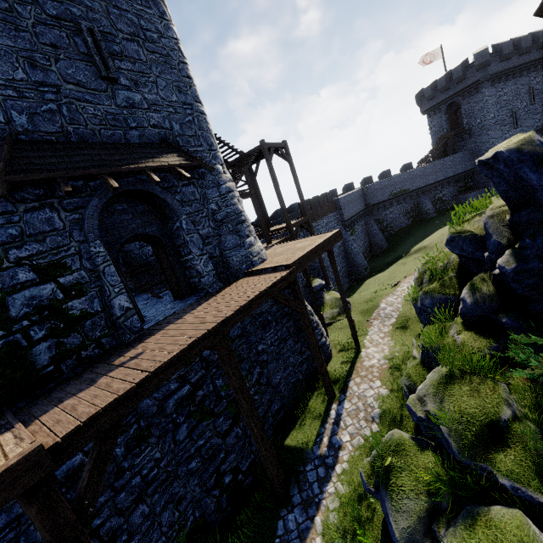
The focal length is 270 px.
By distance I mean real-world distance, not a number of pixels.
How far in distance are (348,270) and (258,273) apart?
67.4ft

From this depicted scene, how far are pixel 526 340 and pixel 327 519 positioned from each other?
6545 mm

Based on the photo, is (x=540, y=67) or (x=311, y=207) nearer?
(x=311, y=207)

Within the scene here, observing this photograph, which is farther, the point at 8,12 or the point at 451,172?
the point at 451,172

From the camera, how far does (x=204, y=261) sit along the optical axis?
10.1 metres

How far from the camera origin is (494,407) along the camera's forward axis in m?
5.37

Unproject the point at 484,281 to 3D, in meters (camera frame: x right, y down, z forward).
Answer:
(6.07, 0.28, 7.75)

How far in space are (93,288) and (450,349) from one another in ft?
30.9

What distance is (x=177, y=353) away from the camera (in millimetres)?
5875

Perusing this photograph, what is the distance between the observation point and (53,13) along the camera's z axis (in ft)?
24.7

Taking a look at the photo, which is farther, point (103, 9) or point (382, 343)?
point (382, 343)

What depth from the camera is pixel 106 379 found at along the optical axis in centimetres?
574

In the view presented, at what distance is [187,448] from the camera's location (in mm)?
7941

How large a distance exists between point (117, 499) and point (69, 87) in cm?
1077

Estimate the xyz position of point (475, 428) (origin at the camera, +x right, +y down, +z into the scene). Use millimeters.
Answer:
(3957, 3052, 5266)

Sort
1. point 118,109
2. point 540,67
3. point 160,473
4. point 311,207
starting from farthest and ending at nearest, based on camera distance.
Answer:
point 540,67
point 311,207
point 118,109
point 160,473

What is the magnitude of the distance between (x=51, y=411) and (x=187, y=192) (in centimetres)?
762

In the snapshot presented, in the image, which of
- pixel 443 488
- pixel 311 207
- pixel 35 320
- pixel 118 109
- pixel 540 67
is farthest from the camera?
pixel 540 67

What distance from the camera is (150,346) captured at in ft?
22.4

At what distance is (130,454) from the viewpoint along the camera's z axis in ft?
22.8

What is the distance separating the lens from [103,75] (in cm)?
824

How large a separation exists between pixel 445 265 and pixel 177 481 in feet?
37.8

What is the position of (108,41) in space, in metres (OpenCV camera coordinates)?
(-5.17, -7.27, 8.60)
